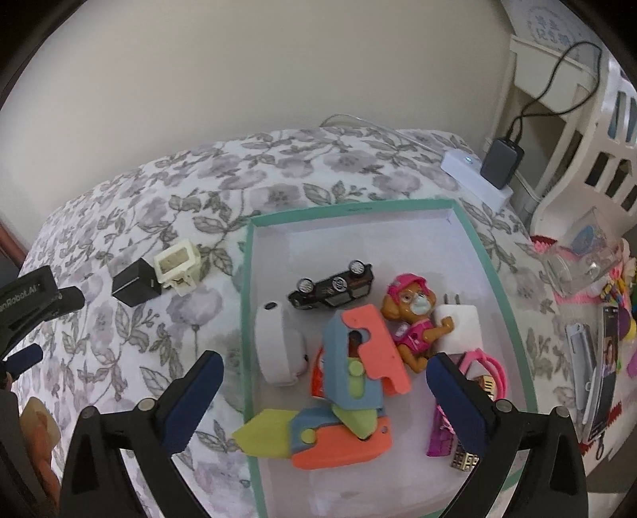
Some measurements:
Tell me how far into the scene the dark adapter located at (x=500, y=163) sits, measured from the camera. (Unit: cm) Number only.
23.2
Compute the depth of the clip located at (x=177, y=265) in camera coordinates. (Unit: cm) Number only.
22.9
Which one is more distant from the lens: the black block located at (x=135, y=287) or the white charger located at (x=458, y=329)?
black block
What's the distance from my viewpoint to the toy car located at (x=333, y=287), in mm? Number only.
192
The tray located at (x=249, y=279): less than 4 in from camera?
no
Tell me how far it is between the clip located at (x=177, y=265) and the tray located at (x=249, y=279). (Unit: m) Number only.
0.091
